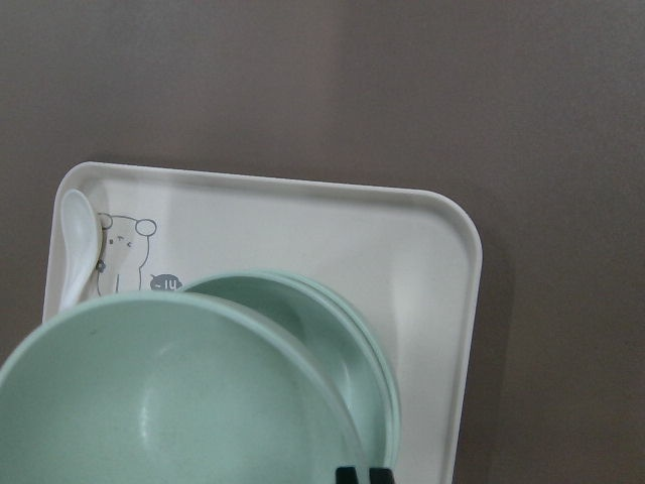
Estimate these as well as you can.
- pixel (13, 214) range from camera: 385 millimeters
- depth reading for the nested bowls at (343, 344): 252 millimeters
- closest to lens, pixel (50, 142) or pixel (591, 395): pixel (591, 395)
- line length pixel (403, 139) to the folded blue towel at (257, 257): folded blue towel not visible
